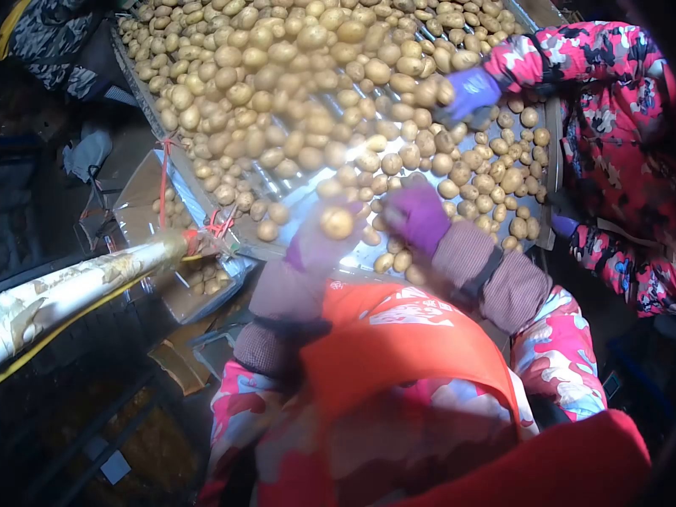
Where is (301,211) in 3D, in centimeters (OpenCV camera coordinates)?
(-7.5, -8.7, 53.5)

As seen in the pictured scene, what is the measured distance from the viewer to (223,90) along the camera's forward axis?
1.313 feet

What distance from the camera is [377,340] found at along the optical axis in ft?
0.651

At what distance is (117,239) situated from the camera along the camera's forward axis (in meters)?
0.711

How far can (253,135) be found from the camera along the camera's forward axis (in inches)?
18.53

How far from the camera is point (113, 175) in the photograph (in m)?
1.171

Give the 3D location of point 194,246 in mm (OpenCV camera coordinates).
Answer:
(-237, -13, 386)

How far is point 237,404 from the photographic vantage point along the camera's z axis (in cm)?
28.2

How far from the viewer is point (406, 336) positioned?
0.670 ft

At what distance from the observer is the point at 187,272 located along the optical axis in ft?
2.127

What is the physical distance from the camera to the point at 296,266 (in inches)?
14.80

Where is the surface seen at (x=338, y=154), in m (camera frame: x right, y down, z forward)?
(0.003, -0.190, 0.477)
